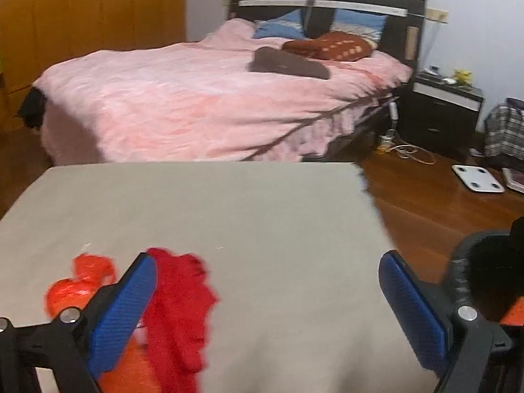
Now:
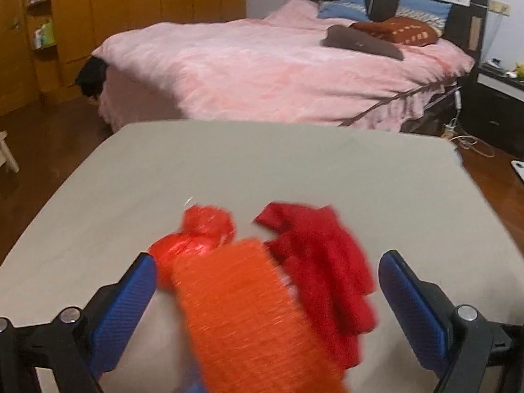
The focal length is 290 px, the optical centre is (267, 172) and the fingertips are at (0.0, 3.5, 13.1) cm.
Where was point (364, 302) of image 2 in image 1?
[193, 346]
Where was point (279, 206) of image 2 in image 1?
[155, 251]
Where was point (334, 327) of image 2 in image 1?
[172, 366]
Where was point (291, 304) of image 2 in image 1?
[137, 344]
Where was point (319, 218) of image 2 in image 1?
[172, 267]
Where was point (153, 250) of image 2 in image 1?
[47, 293]
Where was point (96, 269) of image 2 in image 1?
[19, 305]
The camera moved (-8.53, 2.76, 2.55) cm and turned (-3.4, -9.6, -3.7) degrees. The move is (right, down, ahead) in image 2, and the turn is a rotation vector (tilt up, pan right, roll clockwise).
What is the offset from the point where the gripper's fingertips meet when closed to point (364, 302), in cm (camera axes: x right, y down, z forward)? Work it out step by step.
In image 1: (193, 346)
Lens distortion: too large to triangulate
Depth by eye: about 15.4 cm
Right of the camera: about 5.8 cm
Down from the camera: about 7.8 cm
Offset = (right, down, depth) - fingertips = (5.8, 7.8, 15.4) - (0.0, 3.5, 13.1) = (5.8, 4.3, 2.3) cm
Is that point where the fingertips would close? no
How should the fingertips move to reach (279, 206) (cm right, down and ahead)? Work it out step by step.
In image 1: (155, 251)
Lens distortion: too large to triangulate
Depth by eye: about 27.4 cm
Right of the camera = (x - centre x) * depth / focal length = (279 - 267) * 27.4 / 290 = 1.1 cm
Down from the camera = (y - centre y) * depth / focal length = (206 - 172) * 27.4 / 290 = 3.2 cm
Offset = (right, down, depth) - fingertips = (1.1, 3.2, 27.4) - (0.0, 3.5, 13.1) = (1.1, -0.3, 14.3) cm
Is that point where the fingertips would close? no
